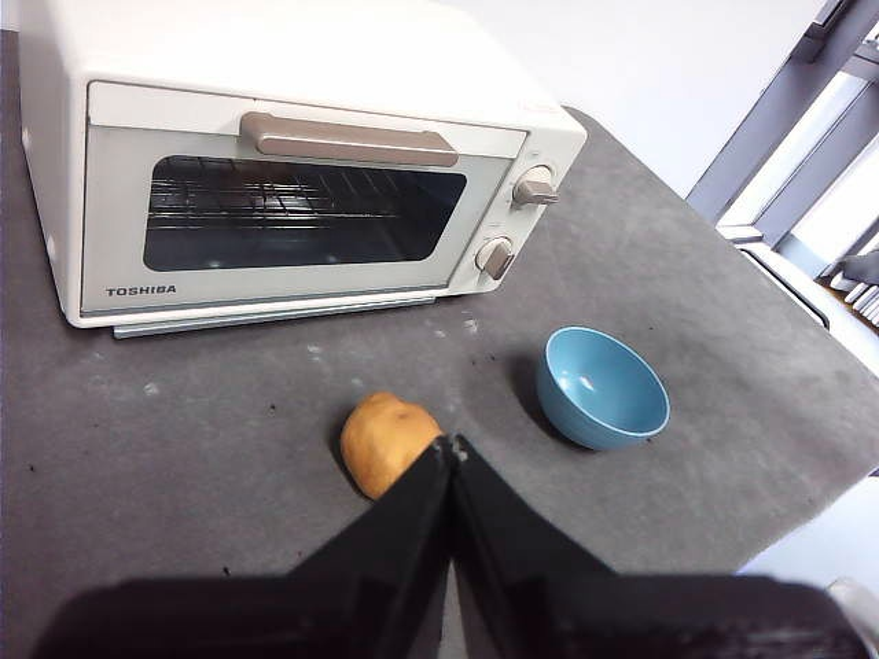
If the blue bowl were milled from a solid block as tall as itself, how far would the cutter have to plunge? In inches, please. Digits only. 2
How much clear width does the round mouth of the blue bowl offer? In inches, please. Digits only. 4
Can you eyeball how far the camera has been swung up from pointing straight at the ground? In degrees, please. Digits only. 51
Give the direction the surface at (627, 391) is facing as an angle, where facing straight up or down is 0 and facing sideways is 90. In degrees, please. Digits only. 58
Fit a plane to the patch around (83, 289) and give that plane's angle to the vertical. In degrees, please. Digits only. 1
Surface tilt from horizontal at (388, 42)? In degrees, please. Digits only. 1
